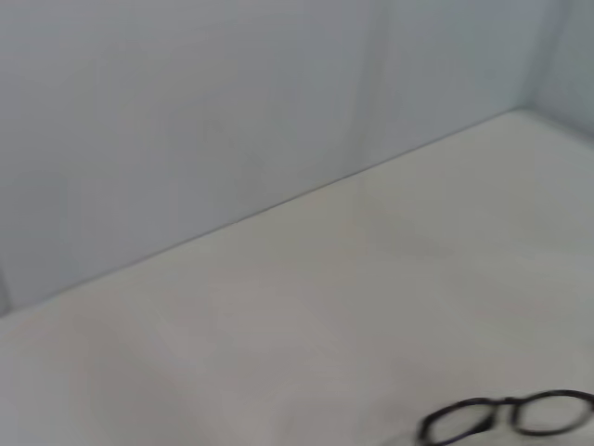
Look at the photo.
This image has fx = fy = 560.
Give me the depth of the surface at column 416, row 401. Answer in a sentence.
The photo places the surface at column 416, row 401 at a depth of 44.6 cm.
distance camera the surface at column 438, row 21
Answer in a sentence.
Measured from the camera, the surface at column 438, row 21 is 58.7 cm away.
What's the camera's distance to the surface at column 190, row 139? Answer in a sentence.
Judging by eye, the surface at column 190, row 139 is 48.0 cm from the camera.
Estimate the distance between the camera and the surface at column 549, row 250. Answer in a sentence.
The range from the camera to the surface at column 549, row 250 is 59.0 cm.
